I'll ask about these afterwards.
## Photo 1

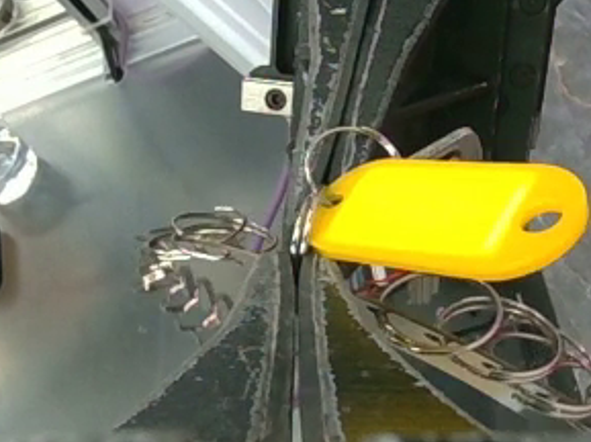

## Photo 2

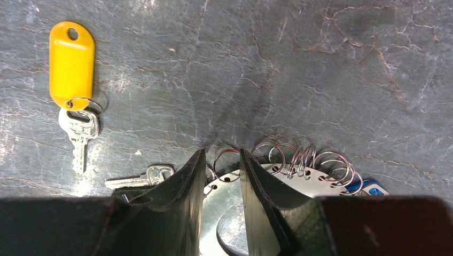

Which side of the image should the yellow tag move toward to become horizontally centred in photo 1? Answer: Left
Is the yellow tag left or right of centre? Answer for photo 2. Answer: Left
